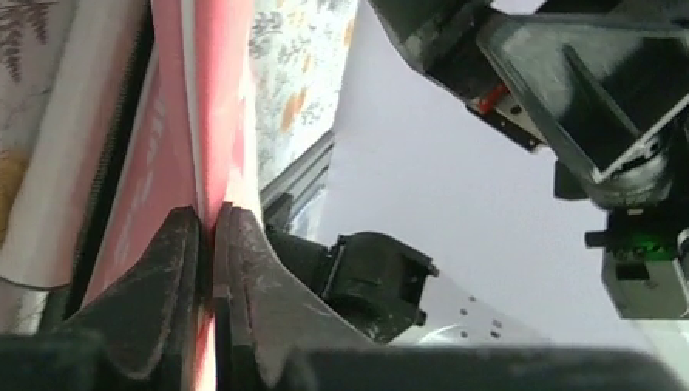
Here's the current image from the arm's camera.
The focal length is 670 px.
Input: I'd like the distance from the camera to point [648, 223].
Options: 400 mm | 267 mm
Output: 400 mm
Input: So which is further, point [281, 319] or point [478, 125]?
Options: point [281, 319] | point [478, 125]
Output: point [478, 125]
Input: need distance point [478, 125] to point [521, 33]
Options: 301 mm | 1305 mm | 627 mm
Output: 627 mm
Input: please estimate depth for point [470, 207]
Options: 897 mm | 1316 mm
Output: 897 mm
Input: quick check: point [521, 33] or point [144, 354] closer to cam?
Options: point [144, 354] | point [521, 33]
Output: point [144, 354]
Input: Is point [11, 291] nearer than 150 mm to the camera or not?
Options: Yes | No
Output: No
